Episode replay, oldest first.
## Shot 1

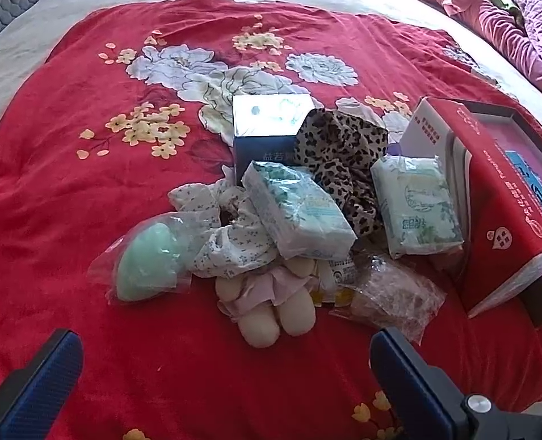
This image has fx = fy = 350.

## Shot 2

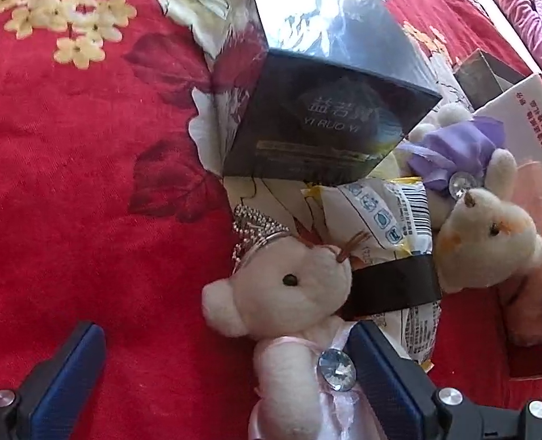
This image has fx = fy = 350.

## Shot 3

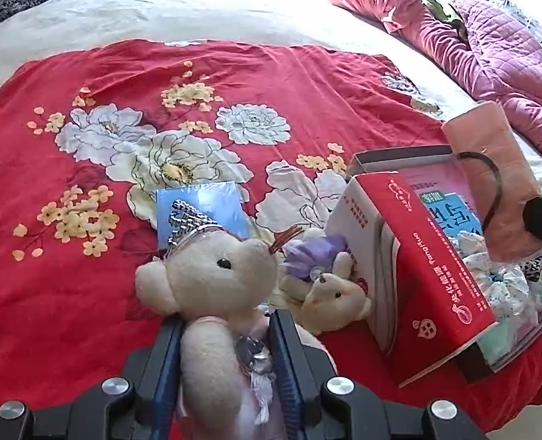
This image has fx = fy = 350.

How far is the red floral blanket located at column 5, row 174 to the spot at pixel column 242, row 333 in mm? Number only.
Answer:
407
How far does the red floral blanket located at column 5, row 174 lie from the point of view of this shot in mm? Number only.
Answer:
340
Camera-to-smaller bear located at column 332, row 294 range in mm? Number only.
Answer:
281
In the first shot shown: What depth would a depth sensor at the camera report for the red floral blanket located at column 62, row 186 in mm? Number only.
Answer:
269
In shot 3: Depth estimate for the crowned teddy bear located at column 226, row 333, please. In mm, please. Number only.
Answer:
101
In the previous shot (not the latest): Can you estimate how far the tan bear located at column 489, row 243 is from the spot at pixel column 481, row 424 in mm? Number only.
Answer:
109
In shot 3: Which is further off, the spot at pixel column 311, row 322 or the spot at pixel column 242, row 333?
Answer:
spot at pixel column 311, row 322
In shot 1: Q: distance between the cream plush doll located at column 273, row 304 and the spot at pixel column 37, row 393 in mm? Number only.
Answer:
158
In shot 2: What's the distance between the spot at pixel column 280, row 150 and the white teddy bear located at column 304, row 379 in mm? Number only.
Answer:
87
